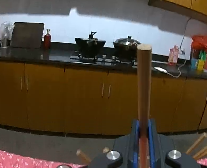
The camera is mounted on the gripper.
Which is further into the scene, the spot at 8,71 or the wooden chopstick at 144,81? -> The spot at 8,71.
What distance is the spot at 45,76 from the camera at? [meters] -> About 1.35 m.
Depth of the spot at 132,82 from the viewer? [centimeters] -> About 144 cm.
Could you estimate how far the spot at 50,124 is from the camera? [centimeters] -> About 150 cm.
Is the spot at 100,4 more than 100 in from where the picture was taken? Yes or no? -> No.
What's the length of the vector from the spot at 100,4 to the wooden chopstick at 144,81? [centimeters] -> About 189 cm.
